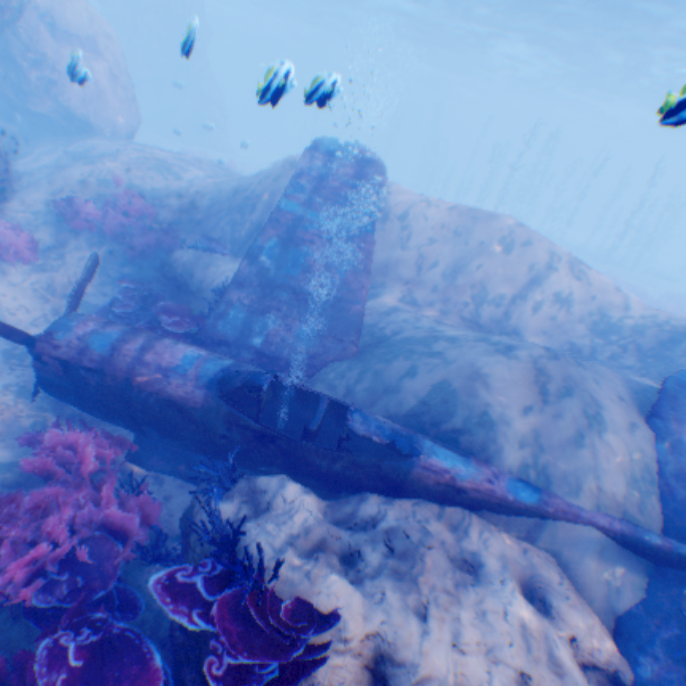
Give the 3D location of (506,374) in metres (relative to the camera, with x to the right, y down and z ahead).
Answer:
(2.14, 0.46, 7.02)

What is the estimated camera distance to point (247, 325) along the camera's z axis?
8.64 metres

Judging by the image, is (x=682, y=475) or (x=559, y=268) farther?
(x=559, y=268)

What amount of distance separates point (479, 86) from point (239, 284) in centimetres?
6774

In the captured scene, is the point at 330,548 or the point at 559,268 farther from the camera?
the point at 559,268

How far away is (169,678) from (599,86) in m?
56.2

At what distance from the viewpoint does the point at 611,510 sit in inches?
239

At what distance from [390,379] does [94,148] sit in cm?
1526

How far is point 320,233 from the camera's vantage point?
9.81m

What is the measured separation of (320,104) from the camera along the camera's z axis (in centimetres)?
594

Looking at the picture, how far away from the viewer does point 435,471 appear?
6091 millimetres

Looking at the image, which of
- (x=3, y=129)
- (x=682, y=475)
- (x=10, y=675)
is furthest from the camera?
(x=3, y=129)

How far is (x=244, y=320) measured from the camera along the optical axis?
8.69 meters

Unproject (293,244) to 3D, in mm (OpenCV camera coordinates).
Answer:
(-962, -1794, 9619)

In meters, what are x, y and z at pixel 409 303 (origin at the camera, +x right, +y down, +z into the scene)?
(1.31, -0.77, 10.76)

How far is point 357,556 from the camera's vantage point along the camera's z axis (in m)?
4.99

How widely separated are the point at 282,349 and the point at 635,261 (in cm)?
4087

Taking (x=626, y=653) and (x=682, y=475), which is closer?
(x=626, y=653)

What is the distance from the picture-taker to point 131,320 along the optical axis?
10236mm

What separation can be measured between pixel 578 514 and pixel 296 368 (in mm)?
4439

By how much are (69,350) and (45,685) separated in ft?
14.8

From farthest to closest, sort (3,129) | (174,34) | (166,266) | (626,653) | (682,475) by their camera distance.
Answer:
(174,34) → (3,129) → (166,266) → (682,475) → (626,653)

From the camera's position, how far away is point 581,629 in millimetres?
5154
